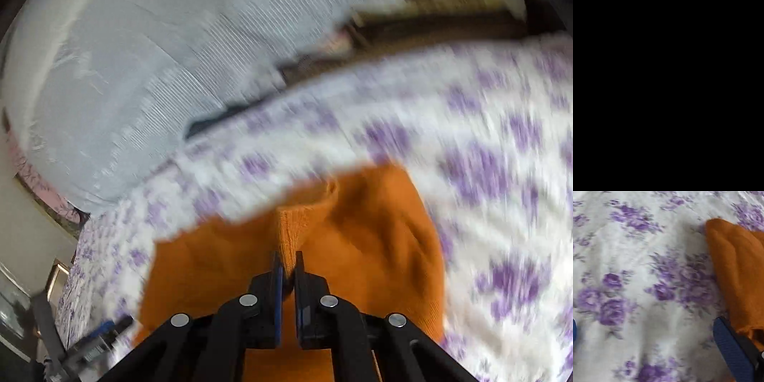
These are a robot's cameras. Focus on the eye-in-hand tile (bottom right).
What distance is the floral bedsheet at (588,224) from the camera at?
about 15.9 centimeters
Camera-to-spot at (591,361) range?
about 10.2 centimeters
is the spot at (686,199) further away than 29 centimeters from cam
no
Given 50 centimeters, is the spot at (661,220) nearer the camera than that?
yes
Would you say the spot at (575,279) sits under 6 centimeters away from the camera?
no
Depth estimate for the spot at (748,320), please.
about 12.6 centimeters
